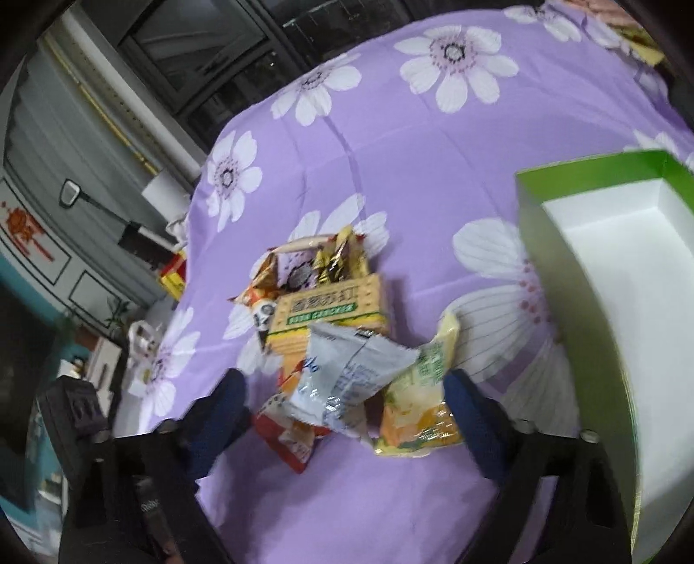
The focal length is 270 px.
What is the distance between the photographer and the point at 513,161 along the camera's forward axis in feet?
0.831

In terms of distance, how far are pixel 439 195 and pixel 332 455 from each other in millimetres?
288

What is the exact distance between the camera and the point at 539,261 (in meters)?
0.159

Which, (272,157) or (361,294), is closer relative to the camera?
(361,294)

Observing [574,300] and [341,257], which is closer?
[574,300]

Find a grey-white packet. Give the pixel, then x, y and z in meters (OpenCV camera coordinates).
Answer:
[347, 378], at (0.002, 0.048, 0.154)

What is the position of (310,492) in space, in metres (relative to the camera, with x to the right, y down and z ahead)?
(-0.026, 0.150, 0.165)

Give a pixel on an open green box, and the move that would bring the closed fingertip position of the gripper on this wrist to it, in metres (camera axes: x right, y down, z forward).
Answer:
(534, 226), offset (0.130, -0.086, 0.018)

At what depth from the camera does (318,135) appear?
0.463 meters

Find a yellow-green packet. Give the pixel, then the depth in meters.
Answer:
[417,399], 0.144 meters

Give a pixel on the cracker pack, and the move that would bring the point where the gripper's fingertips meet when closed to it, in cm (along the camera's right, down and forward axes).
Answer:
(325,313), offset (-1.6, -2.4, 8.1)

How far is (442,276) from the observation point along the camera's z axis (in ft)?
0.733

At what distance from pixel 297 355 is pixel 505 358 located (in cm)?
16.1

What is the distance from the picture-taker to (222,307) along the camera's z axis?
384 millimetres

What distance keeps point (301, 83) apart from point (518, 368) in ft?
2.126

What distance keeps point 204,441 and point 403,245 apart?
9.71 inches

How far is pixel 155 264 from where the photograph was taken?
1135 millimetres

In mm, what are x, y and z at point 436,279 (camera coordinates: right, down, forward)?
(80, -15, 225)

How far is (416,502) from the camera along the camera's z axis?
129mm

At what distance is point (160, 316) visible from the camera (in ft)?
5.387

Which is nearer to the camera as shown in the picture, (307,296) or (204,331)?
(307,296)
